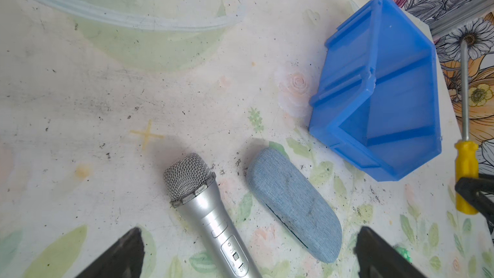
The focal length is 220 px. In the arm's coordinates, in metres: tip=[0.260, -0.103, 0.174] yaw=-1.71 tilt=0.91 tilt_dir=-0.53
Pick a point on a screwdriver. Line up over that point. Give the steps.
Screwdriver: at (467, 164)
Going straight down, the gripper lands at: (186, 223)
Gap right in the image ≈ 0.244 m
Gap up in the image ≈ 0.049 m
Image right, in the arm's axes = (cos(yaw), sin(yaw)) = (cos(-1.71), sin(-1.71)) = (-0.139, -0.990)
Image up, in the arm's axes = (-sin(yaw), cos(yaw)) = (0.990, -0.139)
Move = gap right × image right + gap up × image up = 0.244 × (-0.139, -0.990) + 0.049 × (0.990, -0.139) = (0.015, -0.248) m
Goal = tip + move = (0.260, -0.103) + (0.015, -0.248) = (0.275, -0.351) m
Distance to move = √(0.015² + (-0.248)²) = 0.248 m
Lined up before moving (within 0.02 m)? 0.248 ≥ 0.02, so no
